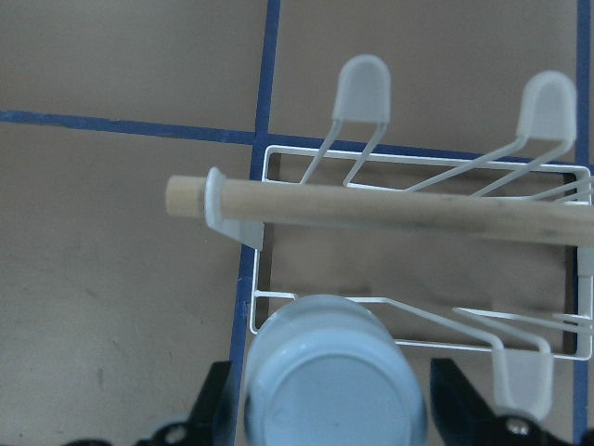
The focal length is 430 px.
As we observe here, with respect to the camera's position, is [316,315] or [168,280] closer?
[316,315]

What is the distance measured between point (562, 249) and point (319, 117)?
0.195 meters

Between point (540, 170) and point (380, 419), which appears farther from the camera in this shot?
point (540, 170)

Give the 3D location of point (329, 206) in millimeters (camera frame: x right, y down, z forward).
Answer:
(10, -6, 137)

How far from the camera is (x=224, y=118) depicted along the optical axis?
316 mm

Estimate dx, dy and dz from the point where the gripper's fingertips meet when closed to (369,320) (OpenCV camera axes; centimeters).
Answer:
(1.5, -2.1, 0.6)

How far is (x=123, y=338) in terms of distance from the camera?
0.989 feet

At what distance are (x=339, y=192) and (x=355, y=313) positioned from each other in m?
0.053

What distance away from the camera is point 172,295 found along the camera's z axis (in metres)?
0.303

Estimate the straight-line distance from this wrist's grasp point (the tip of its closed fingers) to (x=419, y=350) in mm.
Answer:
154

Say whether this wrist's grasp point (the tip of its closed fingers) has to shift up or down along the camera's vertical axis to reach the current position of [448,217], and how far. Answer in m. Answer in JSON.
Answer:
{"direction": "up", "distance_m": 0.060}

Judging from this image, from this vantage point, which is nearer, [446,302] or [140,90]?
[446,302]

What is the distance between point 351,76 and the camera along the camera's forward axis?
151 millimetres

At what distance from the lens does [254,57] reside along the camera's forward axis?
1.048 feet

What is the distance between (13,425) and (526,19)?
18.46 inches

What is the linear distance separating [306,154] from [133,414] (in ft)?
0.715

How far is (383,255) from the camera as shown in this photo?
30.2 centimetres

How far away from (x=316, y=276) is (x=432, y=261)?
0.082 m

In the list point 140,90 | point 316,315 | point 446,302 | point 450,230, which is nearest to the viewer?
point 450,230

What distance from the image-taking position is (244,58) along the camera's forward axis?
1.048 feet

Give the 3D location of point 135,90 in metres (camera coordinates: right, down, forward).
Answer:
(-0.120, -0.099, 0.319)

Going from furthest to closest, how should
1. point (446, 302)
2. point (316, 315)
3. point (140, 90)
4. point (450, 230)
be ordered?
1. point (140, 90)
2. point (446, 302)
3. point (316, 315)
4. point (450, 230)

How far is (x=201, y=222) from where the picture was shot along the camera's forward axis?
30.8 cm

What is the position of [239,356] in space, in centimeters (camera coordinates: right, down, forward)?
(-4.0, 9.1, 29.8)

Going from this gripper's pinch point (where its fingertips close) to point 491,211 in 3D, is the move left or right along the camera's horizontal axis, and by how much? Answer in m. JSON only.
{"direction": "right", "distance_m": 0.048}

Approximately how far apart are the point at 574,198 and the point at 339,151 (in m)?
0.168

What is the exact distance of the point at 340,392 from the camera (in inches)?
5.55
